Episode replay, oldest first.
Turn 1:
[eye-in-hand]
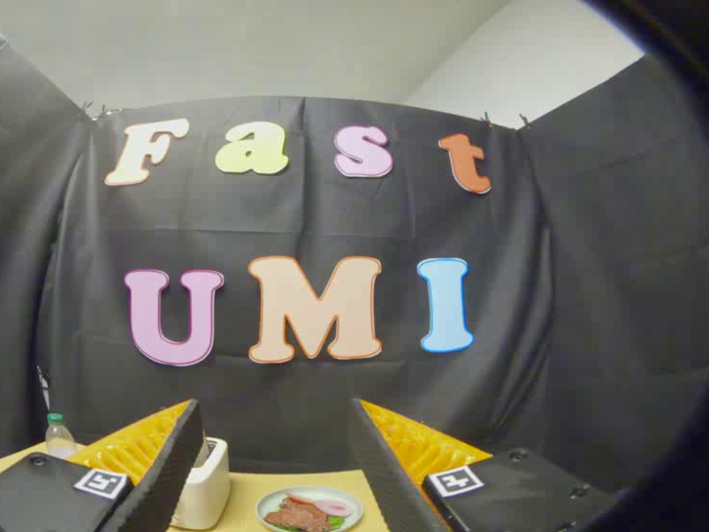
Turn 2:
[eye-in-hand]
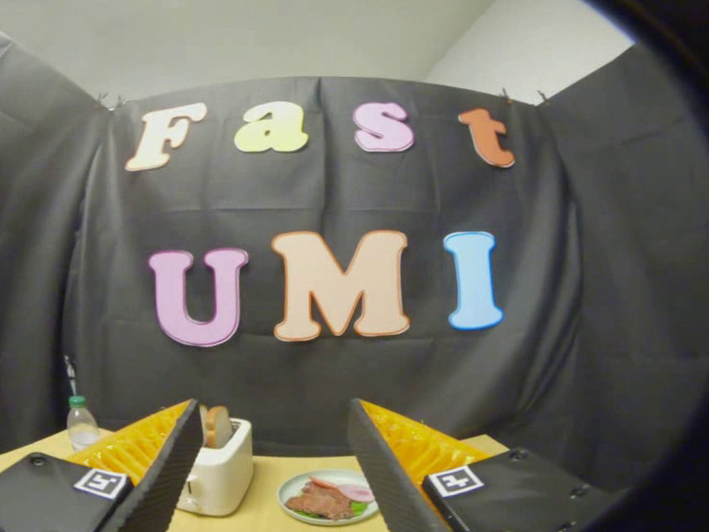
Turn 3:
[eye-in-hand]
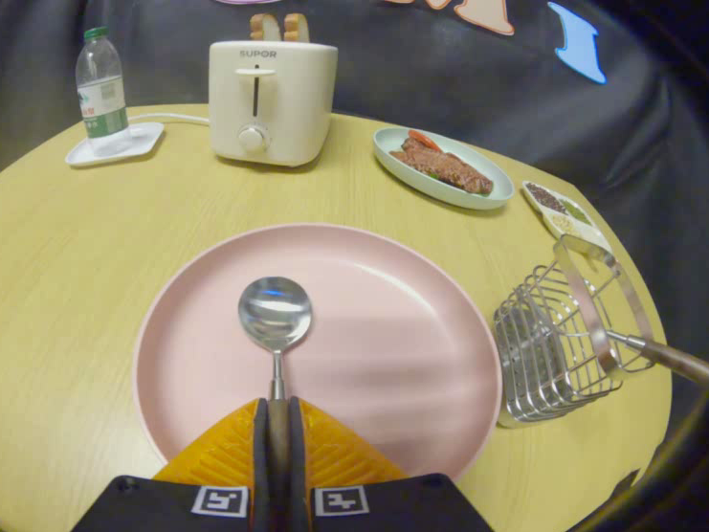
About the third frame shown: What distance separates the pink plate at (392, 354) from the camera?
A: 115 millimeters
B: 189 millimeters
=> B
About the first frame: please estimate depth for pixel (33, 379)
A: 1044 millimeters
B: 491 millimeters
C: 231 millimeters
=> B
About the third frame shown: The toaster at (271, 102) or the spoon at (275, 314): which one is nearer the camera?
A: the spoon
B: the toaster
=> A
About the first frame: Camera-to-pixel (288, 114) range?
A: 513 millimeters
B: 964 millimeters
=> B
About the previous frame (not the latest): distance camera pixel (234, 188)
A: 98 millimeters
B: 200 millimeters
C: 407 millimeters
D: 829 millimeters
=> D
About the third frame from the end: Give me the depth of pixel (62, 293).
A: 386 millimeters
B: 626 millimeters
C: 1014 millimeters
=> B
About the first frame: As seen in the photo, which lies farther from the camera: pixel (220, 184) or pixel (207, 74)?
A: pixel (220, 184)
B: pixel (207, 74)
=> B
